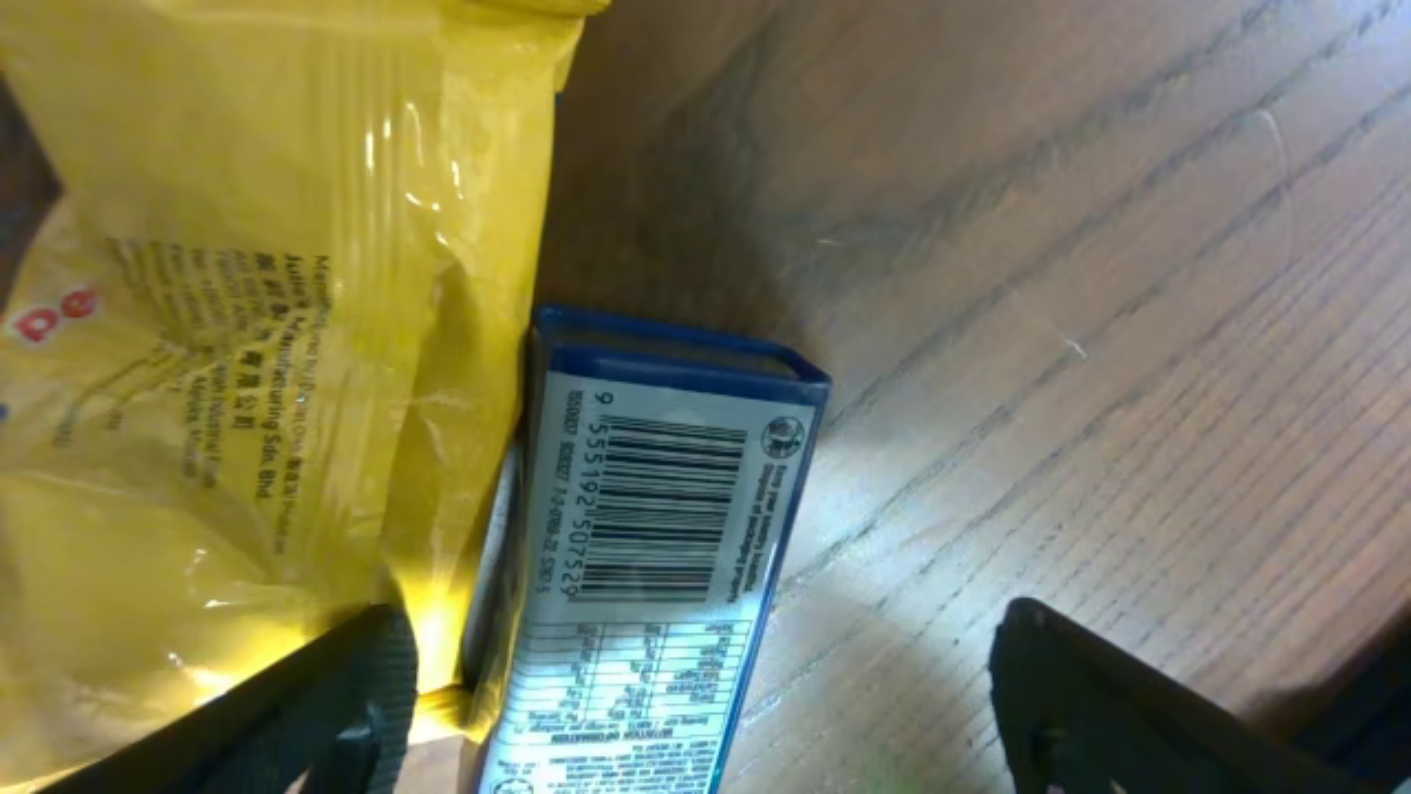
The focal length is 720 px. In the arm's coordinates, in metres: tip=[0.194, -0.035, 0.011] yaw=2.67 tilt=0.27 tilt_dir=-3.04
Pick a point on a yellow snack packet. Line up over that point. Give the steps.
Yellow snack packet: pixel (267, 318)
Where the gripper would land: (693, 645)
Offset right in the picture ≈ -0.046 m
Offset up in the picture ≈ 0.046 m
Picture right, in the arm's axes = (cos(yaw), sin(yaw)) = (cos(2.67), sin(2.67)) = (-0.891, 0.454)
Picture up, in the arm's axes = (-sin(yaw), cos(yaw)) = (-0.454, -0.891)
Move = offset right × picture right + offset up × picture up = -0.046 × (-0.891, 0.454) + 0.046 × (-0.454, -0.891) = (0.020, -0.062) m
New position = tip + move = (0.194, -0.035) + (0.020, -0.062) = (0.214, -0.097) m
Distance to move = √(0.020² + (-0.062)²) = 0.065 m
Lined up before moving (within 0.02 m)? 0.065 ≥ 0.02, so no
